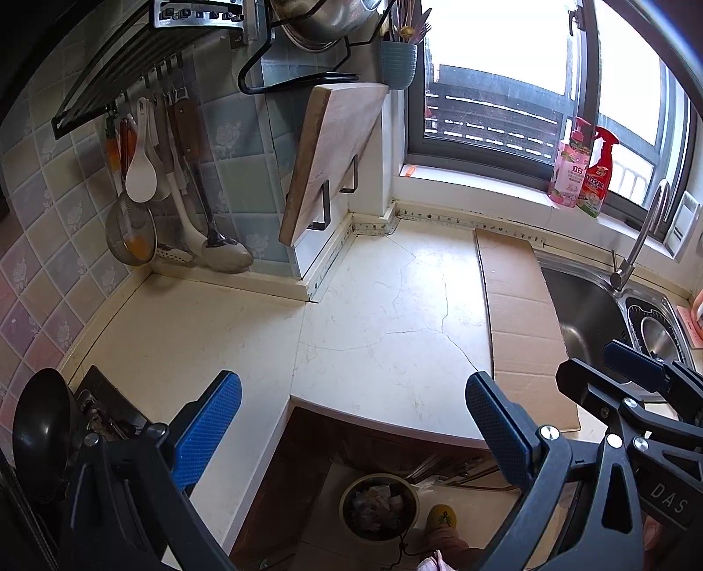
- i need the depth for point (371, 488)
Use cm. A rough figure will do. Just the number.
= 78
- How far would I have to move to get from point (371, 488) to point (505, 421) in a straight line in cm? A rough figure will do. Just the number.
= 95
- Can you estimate how far point (181, 419) is from point (309, 381) in cm? A rough figure will do. Just the number.
= 32
- which is nearer, point (175, 399) or point (181, 419)
= point (181, 419)
- Where along the depth axis is point (309, 381), counting from the camera in cm? A rough figure will do. Just the number.
= 38
- Which is farther away in this picture, point (539, 223) or point (505, 421)?
= point (539, 223)
- How far is point (392, 397) from me, looking through this camera in cm? A rough figure will do. Just the number.
= 36
